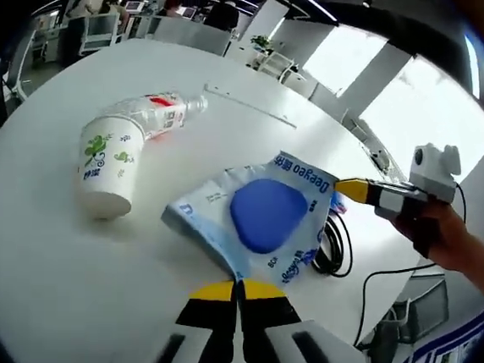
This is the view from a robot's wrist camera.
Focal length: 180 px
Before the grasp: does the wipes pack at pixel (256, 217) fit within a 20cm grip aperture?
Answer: Yes.
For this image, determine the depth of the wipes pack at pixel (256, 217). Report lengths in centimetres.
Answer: 19.3
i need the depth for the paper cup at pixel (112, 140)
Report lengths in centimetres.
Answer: 11.7
